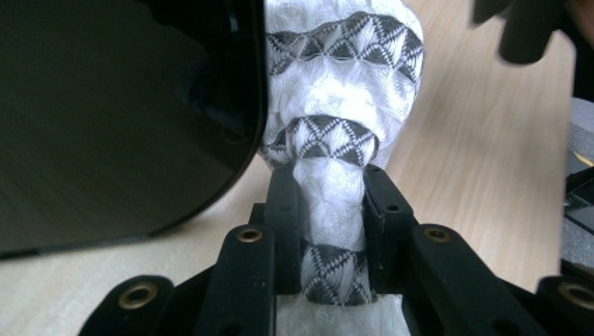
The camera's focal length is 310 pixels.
<question>camera distance: pixel (437, 164) less than pixel (334, 220)?
[A] No
[B] Yes</question>
<answer>[A] No</answer>
<question>camera distance: pixel (520, 100) less than pixel (392, 192)?
[A] No
[B] Yes</question>
<answer>[A] No</answer>
<question>camera distance: pixel (405, 289) less than pixel (484, 237)?
[A] No
[B] Yes</question>
<answer>[B] Yes</answer>
<question>If you measured straight from pixel (520, 100) to the white cloth near (336, 90) with a ruler, what would you get?
[A] 14.5 inches
[B] 9.4 inches</question>
<answer>[B] 9.4 inches</answer>
<question>Tell me the distance from the viewpoint to the white cloth near (336, 90).
[A] 6.5 inches
[B] 3.4 inches</question>
<answer>[B] 3.4 inches</answer>
<question>What's the range from the camera to pixel (388, 25)?
[A] 6.7 inches
[B] 3.2 inches
[C] 4.6 inches</question>
<answer>[B] 3.2 inches</answer>
<question>how far away is pixel (484, 237) from pixel (405, 289)
[A] 5.3 inches
[B] 8.0 inches
[C] 12.0 inches</question>
<answer>[A] 5.3 inches</answer>
